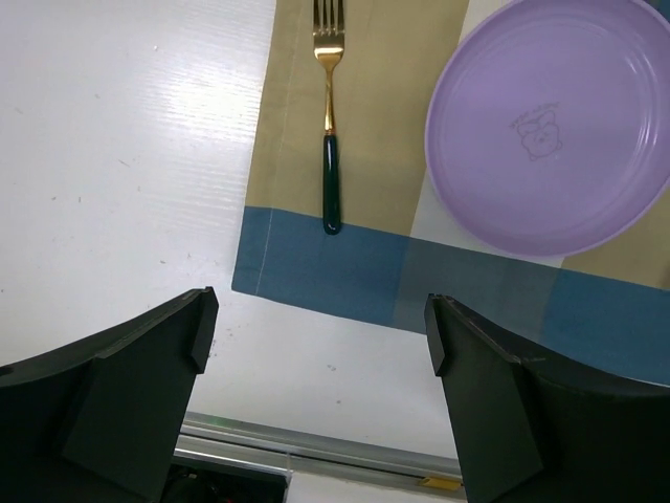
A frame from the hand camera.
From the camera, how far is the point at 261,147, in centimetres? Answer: approx. 34.4cm
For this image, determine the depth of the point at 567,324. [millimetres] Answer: approx. 379mm
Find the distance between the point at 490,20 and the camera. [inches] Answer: approx. 11.6in
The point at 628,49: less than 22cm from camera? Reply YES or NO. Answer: NO
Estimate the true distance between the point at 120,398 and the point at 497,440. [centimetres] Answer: approx. 8.4cm
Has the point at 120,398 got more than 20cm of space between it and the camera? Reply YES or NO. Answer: NO
